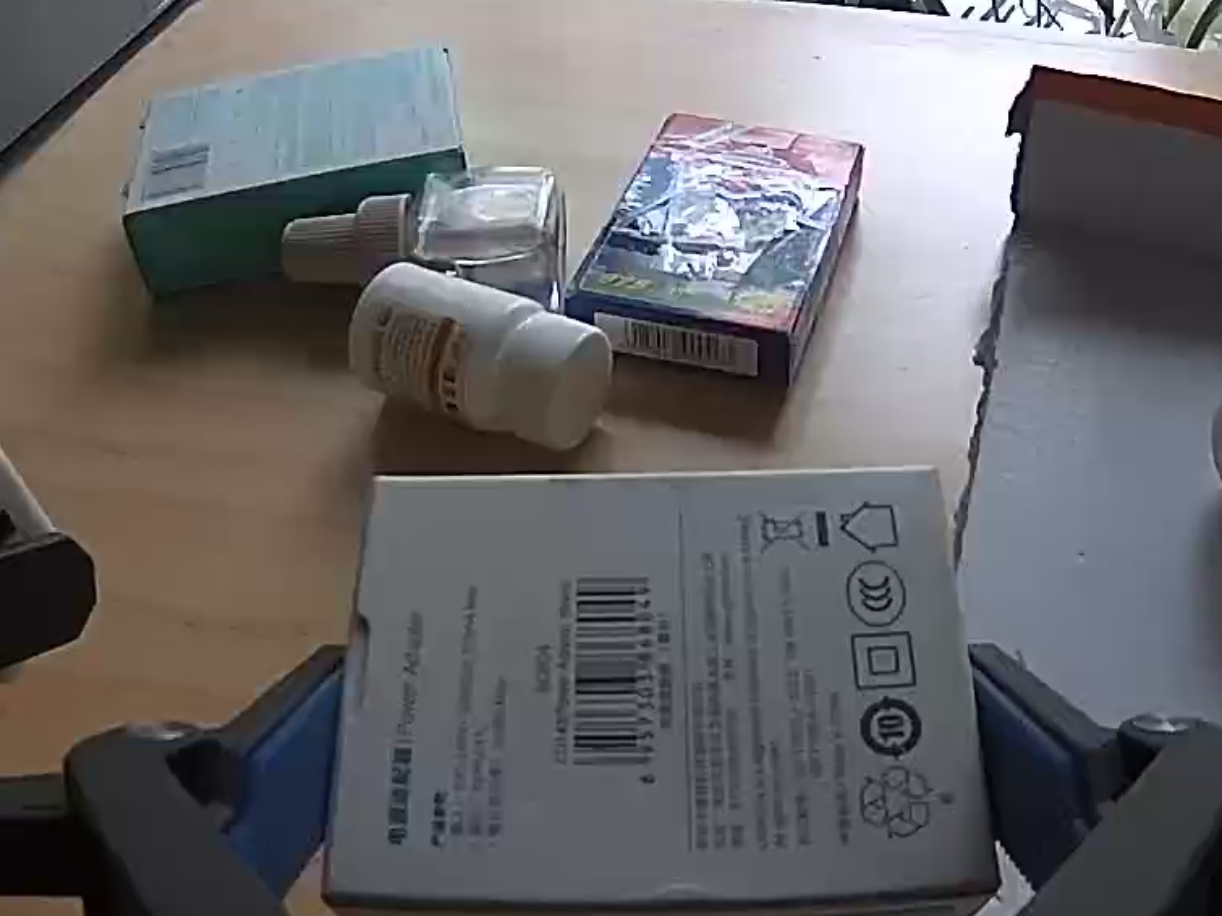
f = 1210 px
How wide does the hand have to open to take the white bottle at [468, 351] in cm? Tell me briefly.
=> Close to 3.0 cm.
Please report the distance between the lens and the teal box at [235, 162]. [cm] Tell me briefly.
=> Maybe 32.3 cm.
So how long's the white bottle at [468, 351] in cm? Tell me briefly.
=> About 6.1 cm.
From where the camera stands, is the cardboard box at [640, 711] or the white bottle at [468, 351] closer? Tell me briefly.
=> The cardboard box is the nearer one.
